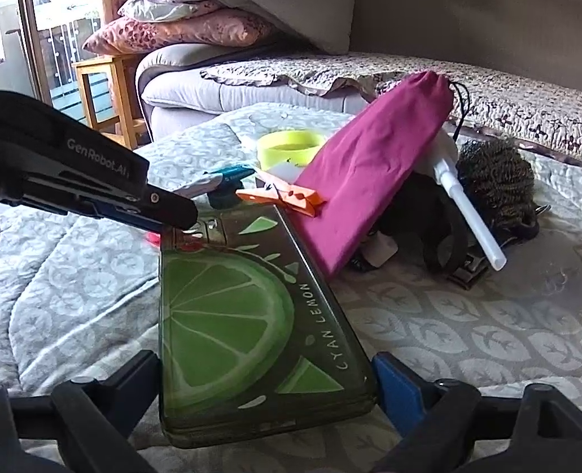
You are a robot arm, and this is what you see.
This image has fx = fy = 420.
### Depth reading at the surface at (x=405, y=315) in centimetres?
The surface at (x=405, y=315) sits about 17.2 cm away.

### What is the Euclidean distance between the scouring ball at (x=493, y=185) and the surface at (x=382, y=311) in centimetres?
My estimate is 9.2 cm.

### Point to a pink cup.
I can't answer that: there isn't a pink cup in the photo.

